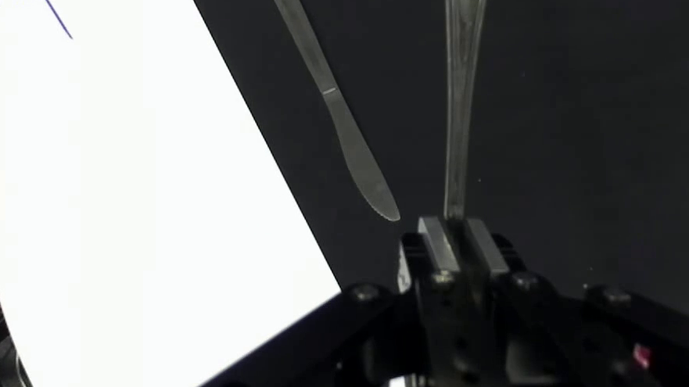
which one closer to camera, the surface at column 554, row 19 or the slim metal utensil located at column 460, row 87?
The slim metal utensil located at column 460, row 87.

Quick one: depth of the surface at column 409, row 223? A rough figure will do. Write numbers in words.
Thirty-nine centimetres.

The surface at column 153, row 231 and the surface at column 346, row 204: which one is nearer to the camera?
The surface at column 346, row 204.

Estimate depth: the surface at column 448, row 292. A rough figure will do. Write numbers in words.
Twelve centimetres.

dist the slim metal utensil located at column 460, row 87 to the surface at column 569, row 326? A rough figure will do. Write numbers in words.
Eight centimetres.

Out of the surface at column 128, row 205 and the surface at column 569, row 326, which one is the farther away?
The surface at column 128, row 205.

